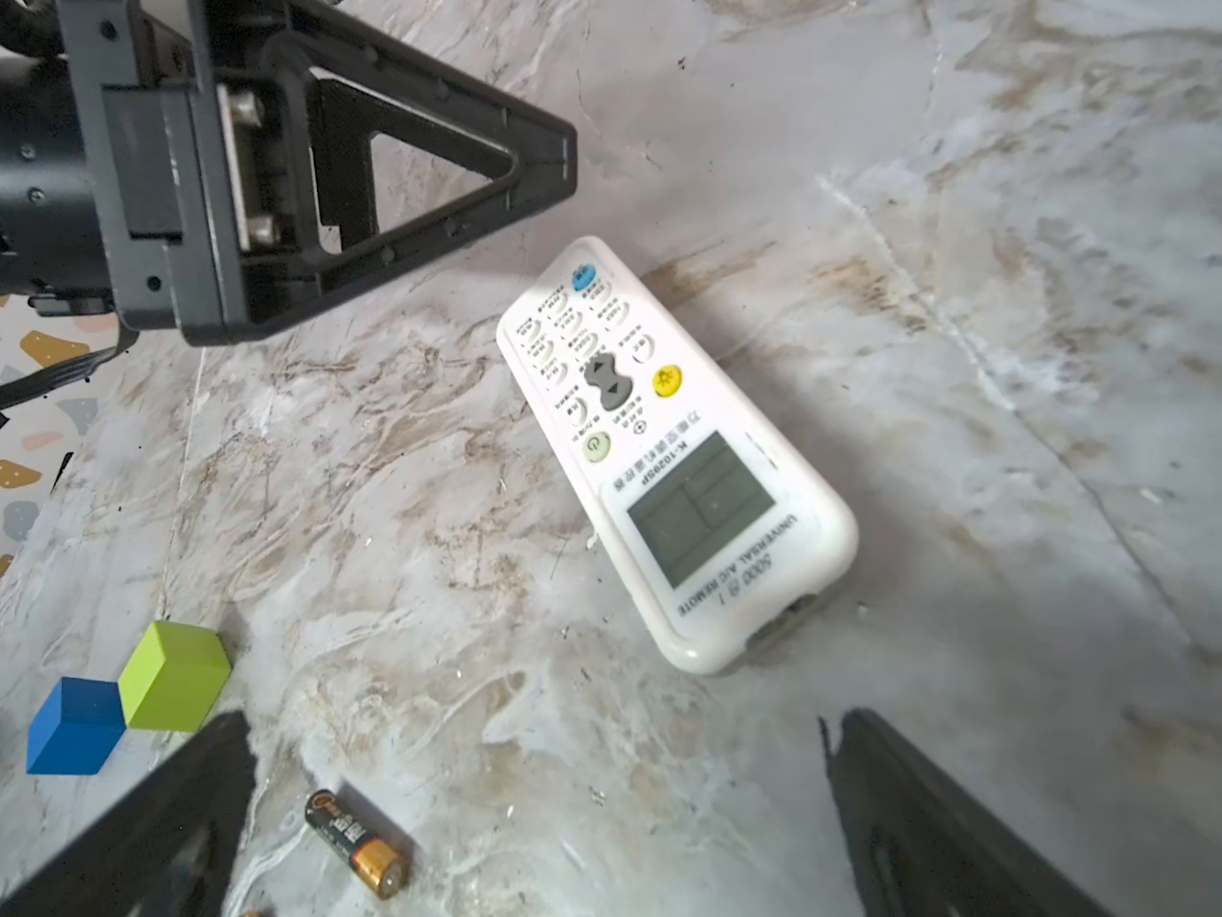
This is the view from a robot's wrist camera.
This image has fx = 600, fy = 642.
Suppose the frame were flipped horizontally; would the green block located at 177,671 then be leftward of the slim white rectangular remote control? No
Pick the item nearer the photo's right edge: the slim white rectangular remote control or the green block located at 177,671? The slim white rectangular remote control
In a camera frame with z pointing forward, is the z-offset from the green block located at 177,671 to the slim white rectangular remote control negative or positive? Negative
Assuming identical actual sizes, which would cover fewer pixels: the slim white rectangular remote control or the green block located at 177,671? The green block
